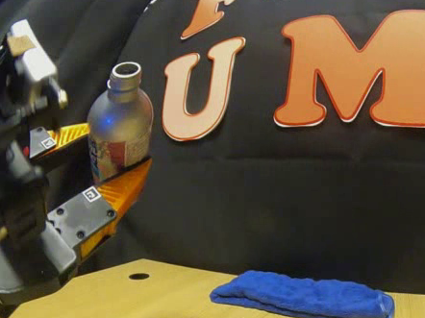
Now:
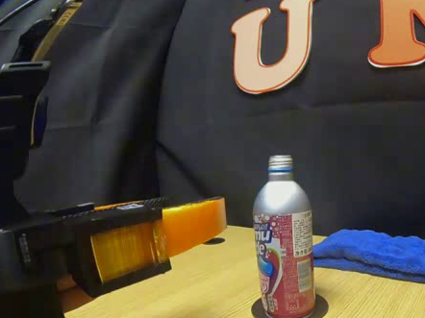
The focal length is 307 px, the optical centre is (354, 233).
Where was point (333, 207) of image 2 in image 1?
[243, 248]
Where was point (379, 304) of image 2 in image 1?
out of view
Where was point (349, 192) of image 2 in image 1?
[253, 237]
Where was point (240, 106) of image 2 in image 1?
[166, 151]
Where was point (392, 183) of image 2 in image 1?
[289, 231]
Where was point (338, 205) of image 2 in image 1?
[245, 247]
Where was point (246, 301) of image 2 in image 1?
out of view
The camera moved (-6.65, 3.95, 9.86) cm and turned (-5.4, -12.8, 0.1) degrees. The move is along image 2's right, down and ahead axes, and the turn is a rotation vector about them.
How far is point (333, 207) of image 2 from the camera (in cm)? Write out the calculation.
In image 1: (243, 248)
Lens distortion: too large to triangulate
Estimated depth ≈ 65.9 cm
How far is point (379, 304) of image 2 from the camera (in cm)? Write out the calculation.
In image 1: out of view, so can't triangulate
Estimated depth ≈ 39.2 cm
